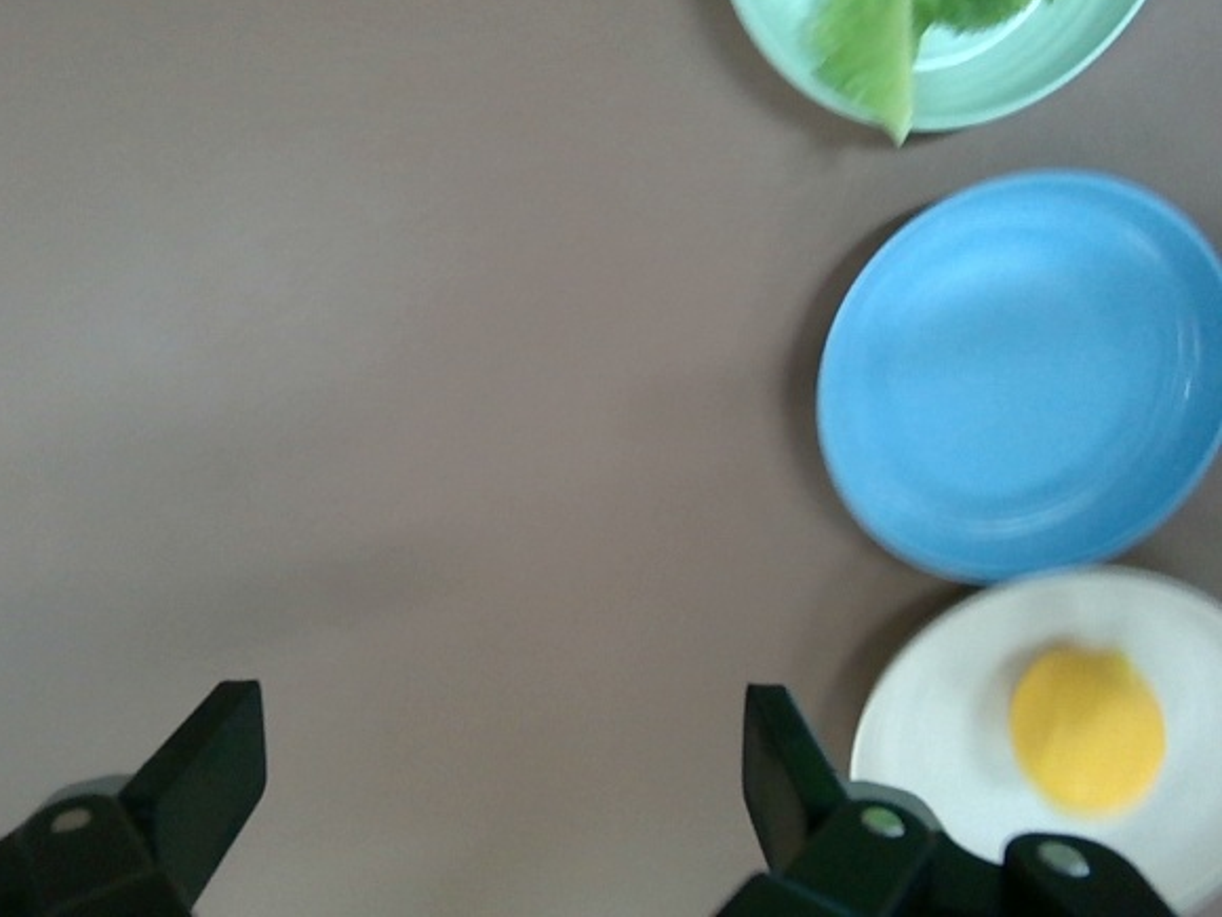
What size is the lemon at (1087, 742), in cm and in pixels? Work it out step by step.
Actual size ≈ 8.5 cm
Endpoints: (1087, 648), (1087, 816)
Size in pixels = 816 - 648 = 168 px
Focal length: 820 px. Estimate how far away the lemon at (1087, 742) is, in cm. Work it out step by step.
Distance = focal length · actual size / size in pixels = 820 · 8.5 / 168 = 41.5 cm
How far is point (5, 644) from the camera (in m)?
0.466
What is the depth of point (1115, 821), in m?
0.466
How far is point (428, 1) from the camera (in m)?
0.379
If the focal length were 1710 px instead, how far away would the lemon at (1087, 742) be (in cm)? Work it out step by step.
Distance = focal length · actual size / size in pixels = 1710 · 8.5 / 168 = 86.5 cm
